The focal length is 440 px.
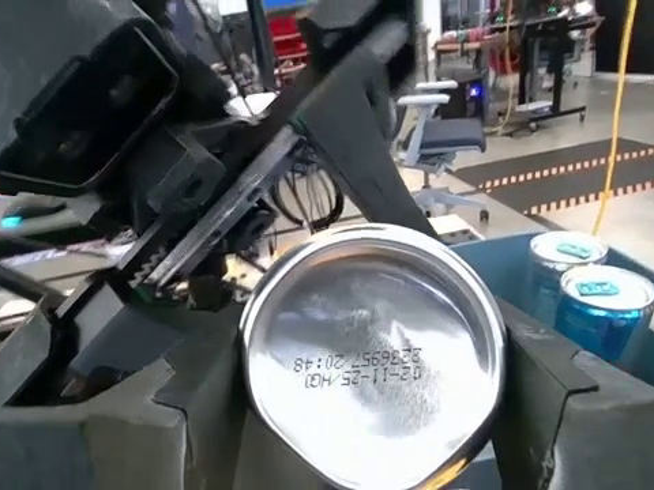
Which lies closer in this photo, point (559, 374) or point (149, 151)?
point (559, 374)

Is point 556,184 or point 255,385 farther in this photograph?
point 556,184

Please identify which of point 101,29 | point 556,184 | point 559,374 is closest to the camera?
point 559,374

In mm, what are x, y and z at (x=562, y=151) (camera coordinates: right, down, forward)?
(1878, -747, 3624)

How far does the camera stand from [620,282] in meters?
0.29

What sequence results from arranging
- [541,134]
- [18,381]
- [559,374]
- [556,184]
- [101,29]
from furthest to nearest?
[541,134], [556,184], [18,381], [101,29], [559,374]

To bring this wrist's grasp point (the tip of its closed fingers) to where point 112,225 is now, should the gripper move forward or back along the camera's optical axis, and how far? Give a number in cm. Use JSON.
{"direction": "forward", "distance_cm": 3.5}

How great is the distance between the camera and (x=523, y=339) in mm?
81

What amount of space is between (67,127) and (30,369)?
0.237 feet

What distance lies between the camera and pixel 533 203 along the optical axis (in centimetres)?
284.5

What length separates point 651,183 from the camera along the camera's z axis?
9.540 feet

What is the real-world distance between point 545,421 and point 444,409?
0.02 metres

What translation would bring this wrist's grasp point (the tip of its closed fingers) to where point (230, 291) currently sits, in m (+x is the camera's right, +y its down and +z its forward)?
(-0.132, 0.043, 0.466)

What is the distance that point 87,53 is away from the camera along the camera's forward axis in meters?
0.09

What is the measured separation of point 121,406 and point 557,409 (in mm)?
60

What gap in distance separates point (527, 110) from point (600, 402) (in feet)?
15.79

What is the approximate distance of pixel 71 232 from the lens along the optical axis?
82.2cm

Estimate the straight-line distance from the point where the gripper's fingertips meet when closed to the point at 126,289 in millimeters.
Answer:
76

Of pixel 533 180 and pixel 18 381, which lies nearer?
pixel 18 381

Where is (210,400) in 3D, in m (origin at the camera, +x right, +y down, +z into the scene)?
(-0.019, 0.026, 0.071)

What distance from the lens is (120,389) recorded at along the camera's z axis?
0.203 feet

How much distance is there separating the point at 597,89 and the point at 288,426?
640.3 centimetres

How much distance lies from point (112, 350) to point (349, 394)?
0.270ft

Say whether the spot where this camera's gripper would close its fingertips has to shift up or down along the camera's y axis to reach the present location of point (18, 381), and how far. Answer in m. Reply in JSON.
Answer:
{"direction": "down", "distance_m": 0.021}

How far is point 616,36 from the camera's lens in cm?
474.4

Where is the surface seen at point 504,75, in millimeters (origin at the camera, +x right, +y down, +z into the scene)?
(1769, -1694, 4491)

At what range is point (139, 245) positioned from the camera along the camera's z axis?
14.1 cm
